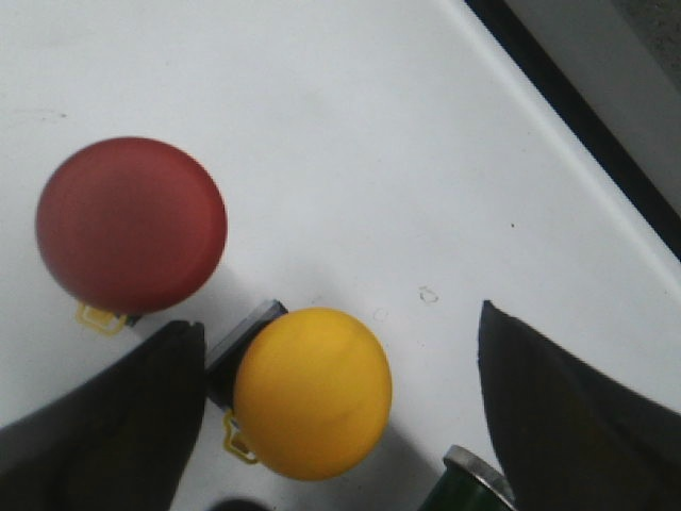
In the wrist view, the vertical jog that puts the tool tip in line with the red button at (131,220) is 0.03 metres up.
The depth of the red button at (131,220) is 0.11 metres.
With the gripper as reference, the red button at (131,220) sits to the left.
